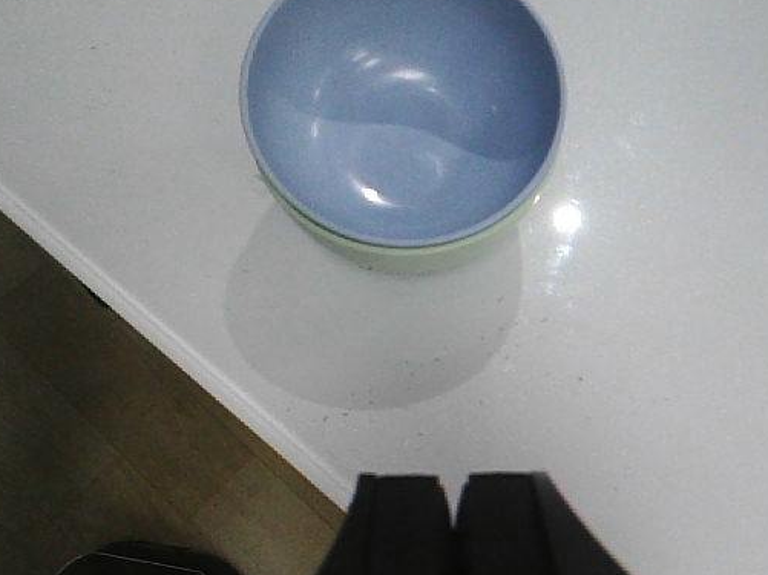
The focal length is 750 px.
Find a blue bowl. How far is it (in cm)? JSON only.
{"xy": [402, 98], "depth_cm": 36.8}
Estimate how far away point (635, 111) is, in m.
0.40
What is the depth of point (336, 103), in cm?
35.5
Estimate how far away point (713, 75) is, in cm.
41.1
